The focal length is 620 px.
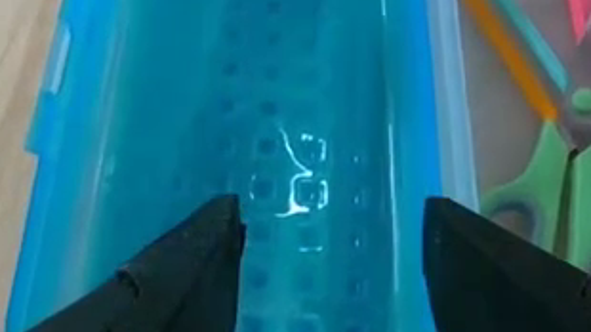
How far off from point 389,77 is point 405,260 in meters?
0.08

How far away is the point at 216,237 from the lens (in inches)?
3.41

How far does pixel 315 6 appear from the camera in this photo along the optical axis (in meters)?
0.28

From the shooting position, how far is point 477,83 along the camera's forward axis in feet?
0.90

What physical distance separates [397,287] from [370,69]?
0.306 ft

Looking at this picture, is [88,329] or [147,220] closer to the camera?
[88,329]

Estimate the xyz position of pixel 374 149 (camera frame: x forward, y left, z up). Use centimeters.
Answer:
(25.5, -3.2, 0.7)

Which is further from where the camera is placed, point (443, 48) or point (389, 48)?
point (389, 48)

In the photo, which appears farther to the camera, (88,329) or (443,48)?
(443,48)

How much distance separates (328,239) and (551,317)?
0.567ft

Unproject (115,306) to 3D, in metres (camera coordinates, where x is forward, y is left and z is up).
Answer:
(0.067, 0.019, -0.015)

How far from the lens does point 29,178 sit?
240 millimetres

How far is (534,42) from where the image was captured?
0.894 feet

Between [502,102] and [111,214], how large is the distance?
0.563 feet

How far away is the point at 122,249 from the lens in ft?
0.75

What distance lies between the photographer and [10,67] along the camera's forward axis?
256 millimetres

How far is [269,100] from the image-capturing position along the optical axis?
0.26 meters

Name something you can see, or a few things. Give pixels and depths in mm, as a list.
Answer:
- blue lid (244, 96): 256 mm
